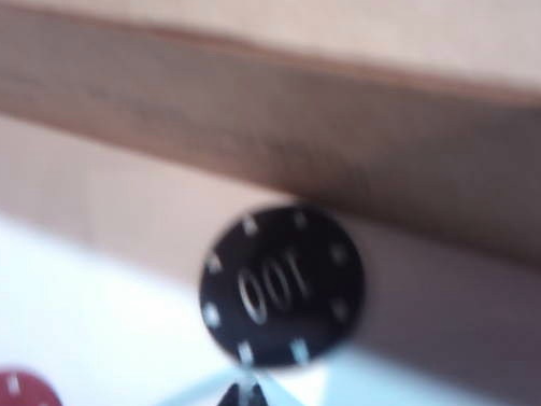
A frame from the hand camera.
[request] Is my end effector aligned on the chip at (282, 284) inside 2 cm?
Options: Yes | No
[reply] Yes
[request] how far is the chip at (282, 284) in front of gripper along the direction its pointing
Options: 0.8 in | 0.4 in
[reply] 0.8 in
